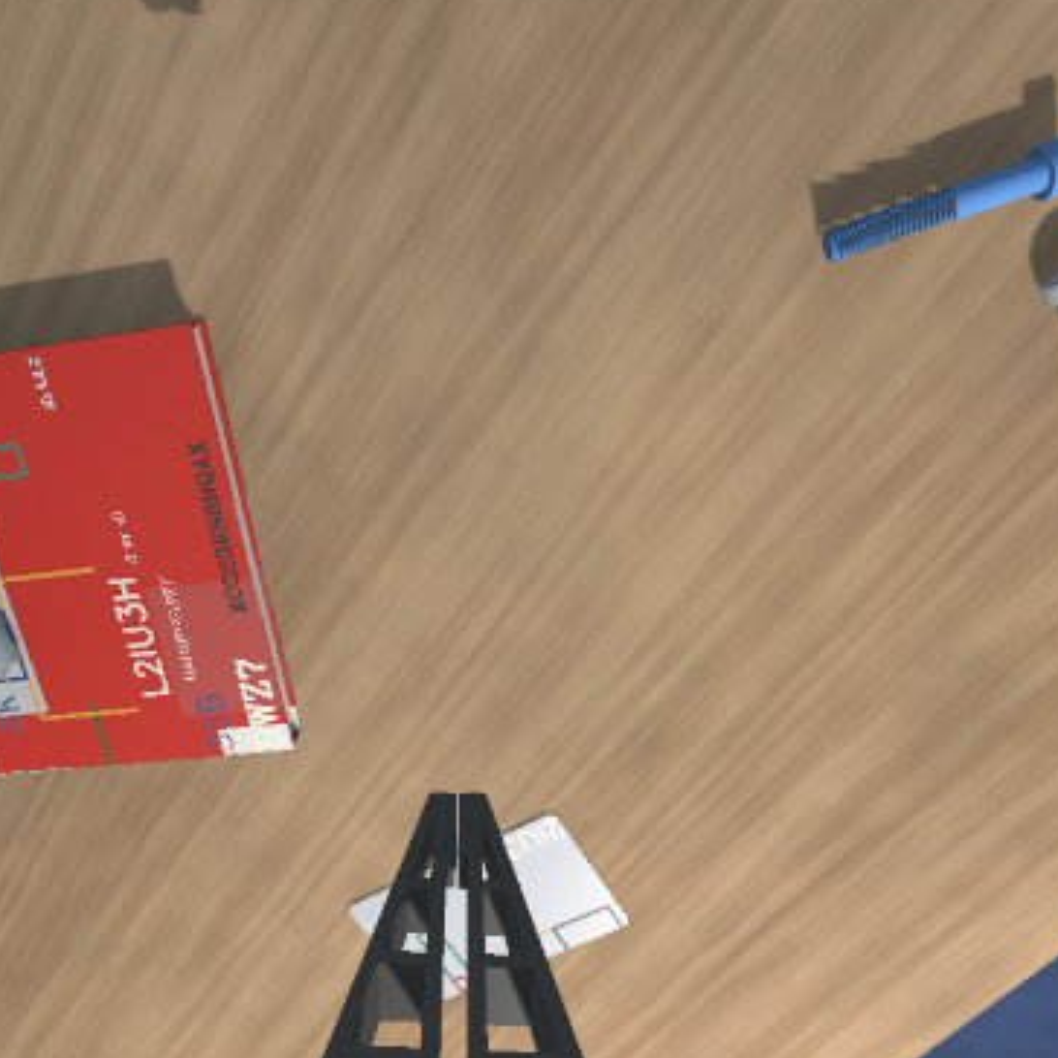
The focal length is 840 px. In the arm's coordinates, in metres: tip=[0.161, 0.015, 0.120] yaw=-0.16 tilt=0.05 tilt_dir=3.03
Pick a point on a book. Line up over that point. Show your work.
Book: pixel (30, 521)
Going straight down, the gripper lands at: (478, 591)
Gap right in the image ~ -0.131 m
Gap up in the image ~ 0.021 m
Image right, in the arm's axes = (cos(yaw), sin(yaw)) = (cos(-0.16), sin(-0.16)) = (0.987, -0.159)
Image up, in the arm's axes = (-sin(yaw), cos(yaw)) = (0.159, 0.987)
Move = gap right * image right + gap up * image up = -0.131 * (0.987, -0.159) + 0.021 * (0.159, 0.987) = (-0.126, 0.042) m
Goal = tip + move = (0.161, 0.015) + (-0.126, 0.042) = (0.035, 0.057) m
Length of the move = sqrt((-0.126)**2 + 0.042**2) = 0.133 m
Already lined up (within 0.02 m)? 0.133 >= 0.02, so no
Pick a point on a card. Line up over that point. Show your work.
Card: pixel (550, 893)
Going straight down, the gripper lands at: (478, 591)
Gap right in the image ~ 0.028 m
Gap up in the image ~ -0.113 m
Image right, in the arm's axes = (cos(yaw), sin(yaw)) = (cos(-0.16), sin(-0.16)) = (0.987, -0.159)
Image up, in the arm's axes = (-sin(yaw), cos(yaw)) = (0.159, 0.987)
Move = gap right * image right + gap up * image up = 0.028 * (0.987, -0.159) + (-0.113) * (0.159, 0.987) = (0.010, -0.116) m
Goal = tip + move = (0.161, 0.015) + (0.010, -0.116) = (0.171, -0.101) m
Length of the move = sqrt(0.010**2 + (-0.116)**2) = 0.116 m
Already lined up (within 0.02 m)? 0.116 >= 0.02, so no
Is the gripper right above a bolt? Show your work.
Bolt: pixel (963, 199)
Going straight down, the gripper lands at: (478, 591)
Gap right in the image ~ 0.110 m
Gap up in the image ~ 0.107 m
Image right, in the arm's axes = (cos(yaw), sin(yaw)) = (cos(-0.16), sin(-0.16)) = (0.987, -0.159)
Image up, in the arm's axes = (-sin(yaw), cos(yaw)) = (0.159, 0.987)
Move = gap right * image right + gap up * image up = 0.110 * (0.987, -0.159) + 0.107 * (0.159, 0.987) = (0.126, 0.088) m
Goal = tip + move = (0.161, 0.015) + (0.126, 0.088) = (0.287, 0.103) m
Length of the move = sqrt(0.126**2 + 0.088**2) = 0.154 m
Lined up (within 0.02 m)? 0.154 >= 0.02, so no
